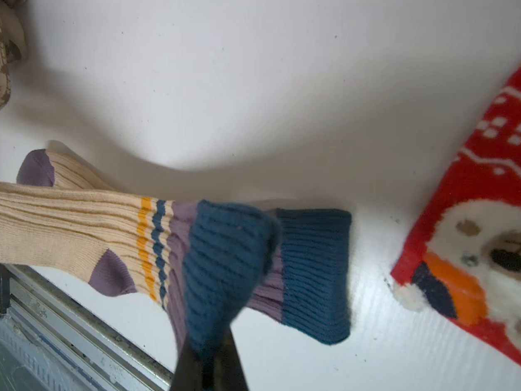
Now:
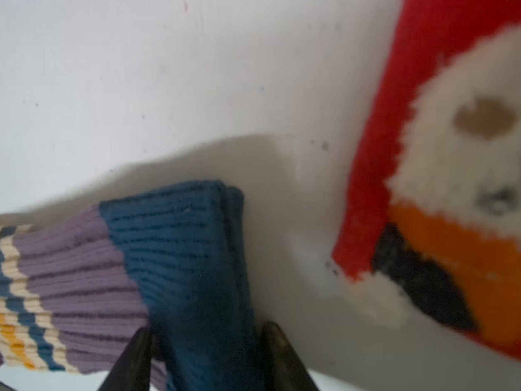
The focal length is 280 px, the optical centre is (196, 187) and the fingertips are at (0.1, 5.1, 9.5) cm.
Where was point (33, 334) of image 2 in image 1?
[160, 276]
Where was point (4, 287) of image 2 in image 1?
[157, 233]
